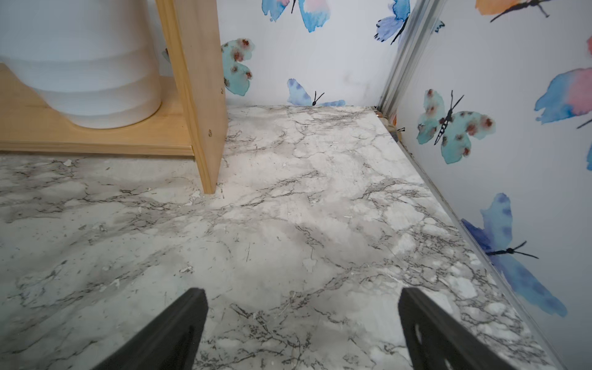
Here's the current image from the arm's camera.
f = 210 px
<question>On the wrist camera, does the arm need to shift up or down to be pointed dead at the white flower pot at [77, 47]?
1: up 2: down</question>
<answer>1</answer>
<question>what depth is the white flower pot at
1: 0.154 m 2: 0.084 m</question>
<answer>1</answer>
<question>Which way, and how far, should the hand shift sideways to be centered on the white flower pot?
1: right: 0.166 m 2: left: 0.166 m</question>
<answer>2</answer>
